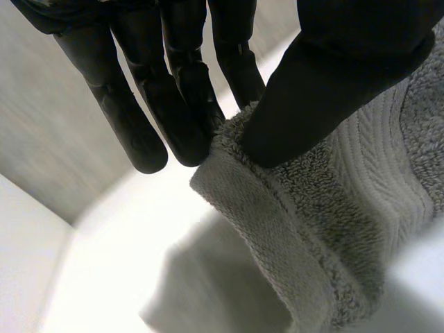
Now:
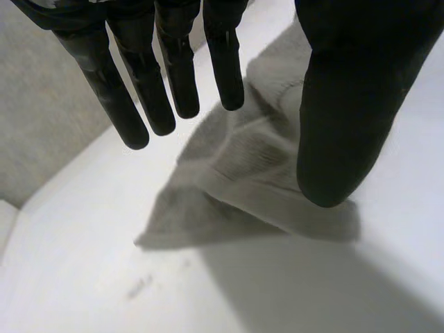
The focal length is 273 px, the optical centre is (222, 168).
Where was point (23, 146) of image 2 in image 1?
[80, 153]
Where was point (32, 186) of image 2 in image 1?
[86, 199]
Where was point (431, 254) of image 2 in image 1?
out of view
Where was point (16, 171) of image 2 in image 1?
[71, 180]
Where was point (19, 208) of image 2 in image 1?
[71, 223]
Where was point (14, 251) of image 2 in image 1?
[65, 284]
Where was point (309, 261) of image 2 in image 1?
out of view
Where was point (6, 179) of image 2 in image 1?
[60, 189]
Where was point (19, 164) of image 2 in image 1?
[75, 173]
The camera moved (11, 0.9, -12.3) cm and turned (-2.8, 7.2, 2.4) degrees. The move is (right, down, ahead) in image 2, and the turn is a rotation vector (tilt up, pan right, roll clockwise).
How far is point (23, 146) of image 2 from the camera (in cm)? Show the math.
Same point in image 1: (80, 153)
Lens distortion: small
Corrected for the turn = (80, 153) rotated by (2.8, -7.2, -2.4) degrees = (32, 145)
Parallax in x = 32 - 23 = 9 px, too small to triangulate
Estimated depth ≈ 64.1 cm
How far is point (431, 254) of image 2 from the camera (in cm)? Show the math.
Same point in image 1: out of view, so can't triangulate
Estimated depth ≈ 14.0 cm
